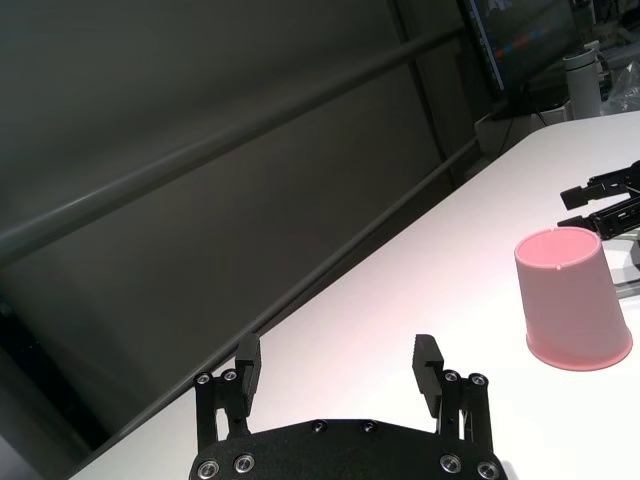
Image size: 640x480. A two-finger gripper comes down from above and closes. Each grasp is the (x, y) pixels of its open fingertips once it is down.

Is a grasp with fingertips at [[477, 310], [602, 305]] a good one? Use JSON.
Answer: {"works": false, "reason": "slips"}

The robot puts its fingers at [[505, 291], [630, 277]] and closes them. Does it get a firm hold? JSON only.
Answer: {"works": true}

